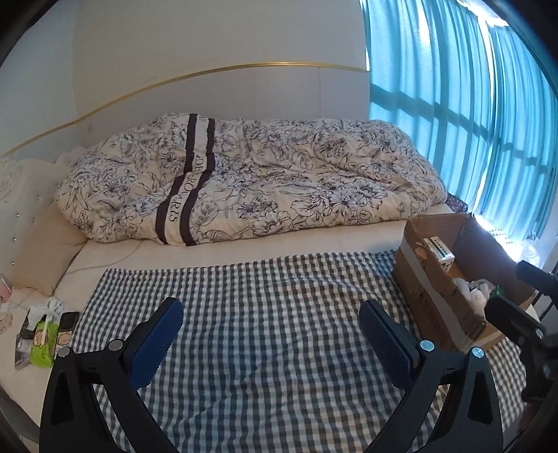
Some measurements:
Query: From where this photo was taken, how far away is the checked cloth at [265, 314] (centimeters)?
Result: 38.8
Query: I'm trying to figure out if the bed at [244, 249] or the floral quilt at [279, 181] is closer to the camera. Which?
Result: bed
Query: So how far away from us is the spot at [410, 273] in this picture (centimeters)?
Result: 34.2
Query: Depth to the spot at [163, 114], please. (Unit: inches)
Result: 39.8
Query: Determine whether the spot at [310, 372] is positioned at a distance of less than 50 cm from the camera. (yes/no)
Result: yes
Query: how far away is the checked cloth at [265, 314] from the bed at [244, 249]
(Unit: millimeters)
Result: 212
